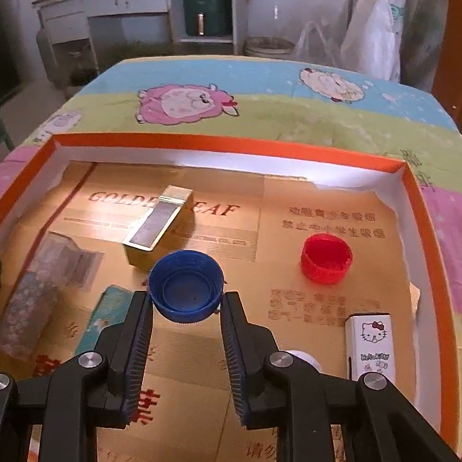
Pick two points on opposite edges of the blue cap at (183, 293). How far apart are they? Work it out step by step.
Actual size ~ 3.0 cm
Edges: (176, 322), (194, 251)
Size in the image = sqrt((194 - 176)**2 + (322 - 251)**2) = 73 px
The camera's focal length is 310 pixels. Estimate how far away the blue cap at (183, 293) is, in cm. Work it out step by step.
Distance from the camera = focal length * actual size / size in the image = 310 * 3.0 / 73 = 12.7 cm
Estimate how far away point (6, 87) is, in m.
2.189
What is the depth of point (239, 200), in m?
0.218
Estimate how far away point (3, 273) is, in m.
0.192
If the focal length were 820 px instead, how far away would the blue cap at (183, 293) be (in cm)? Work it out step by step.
Distance from the camera = focal length * actual size / size in the image = 820 * 3.0 / 73 = 33.7 cm
